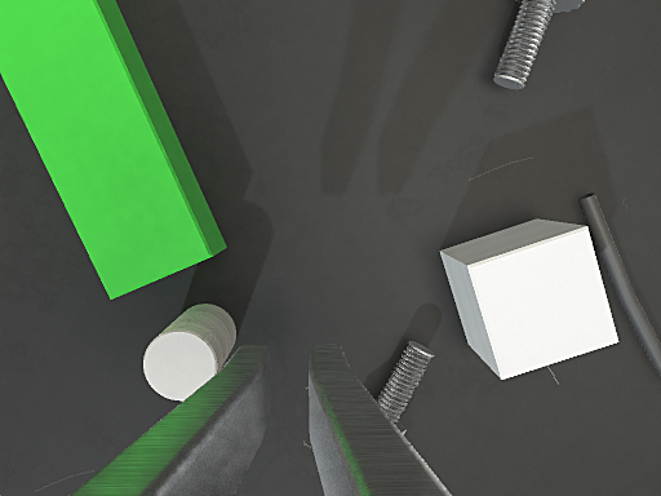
the block at [529, 296] relative to gripper - 8 cm right, 2 cm up and 2 cm forward
gripper-frame in-plane TCP move to the bolt at [527, 39] - 8 cm right and 11 cm up
pixel [364, 125] left-right offset from the jaws - 3 cm right
